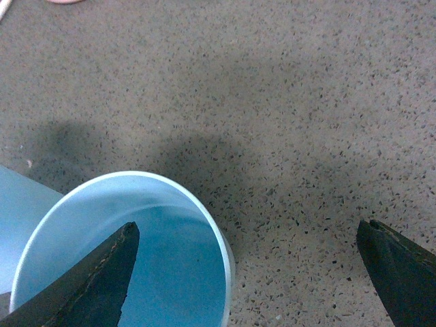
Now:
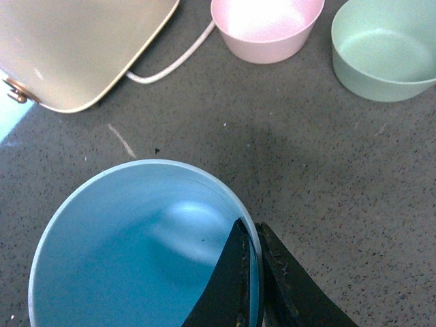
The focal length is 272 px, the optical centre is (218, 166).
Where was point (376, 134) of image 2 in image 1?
[209, 31]
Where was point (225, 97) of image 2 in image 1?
[47, 52]
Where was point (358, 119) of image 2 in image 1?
[188, 23]
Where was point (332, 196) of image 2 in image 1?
[175, 112]
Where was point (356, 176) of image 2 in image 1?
[197, 81]
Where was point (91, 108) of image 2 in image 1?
out of view
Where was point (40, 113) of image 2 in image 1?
out of view
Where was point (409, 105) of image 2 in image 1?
out of view
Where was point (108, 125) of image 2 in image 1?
out of view
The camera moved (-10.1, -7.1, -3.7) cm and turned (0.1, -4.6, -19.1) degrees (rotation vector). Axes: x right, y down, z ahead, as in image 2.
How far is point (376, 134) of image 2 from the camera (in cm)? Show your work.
In image 1: (209, 31)
Lens distortion: small
Without the rotation = (209, 31) rotated by (-0.1, 4.6, 19.1) degrees = (275, 39)
Parallax in x = 275 − 376 = -101 px
Pixels from centre = 275 − 218 = 57 px
Depth = (focal length × move right − pixels from centre × move ahead) / parallax = (272 × (-10.1) − 57 × (-3.7)) / (-101) = (-2747.2 − (-210.9)) / (-101) = -2536.3 / (-101) = 25.1 cm
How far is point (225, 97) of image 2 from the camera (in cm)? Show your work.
In image 1: (47, 52)
Lens distortion: small
Without the rotation = (47, 52) rotated by (-0.1, 4.6, 19.1) degrees = (120, 13)
Parallax in x = 120 − 225 = -105 px
Pixels from centre = 120 − 218 = -98 px
Depth = (focal length × move right − pixels from centre × move ahead) / parallax = (272 × (-10.1) − (-98) × (-3.7)) / (-105) = (-2747.2 − 362.6) / (-105) = -3109.8 / (-105) = 29.6 cm
